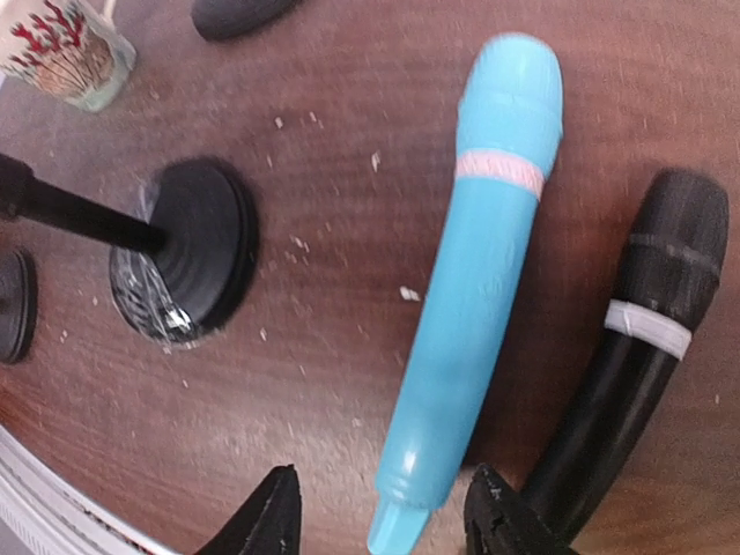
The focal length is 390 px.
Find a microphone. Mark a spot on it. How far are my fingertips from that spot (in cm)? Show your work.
Where the fingertips would meet: pixel (382, 484), depth ≈ 9.2 cm
Microphone: pixel (510, 126), depth ≈ 13.5 cm
Ahead = object depth − fingertip depth = 13.5 − 9.2 = 4.3 cm
Right of the fingertips ≈ 4.9 cm
Down from the fingertips ≈ -11.0 cm
Total distance = √(ahead² + right² + down²) = √(4.3² + 4.9² + (-11.0)²) = 12.8 cm
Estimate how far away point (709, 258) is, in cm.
10.8
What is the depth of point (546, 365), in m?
0.156
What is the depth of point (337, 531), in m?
0.166
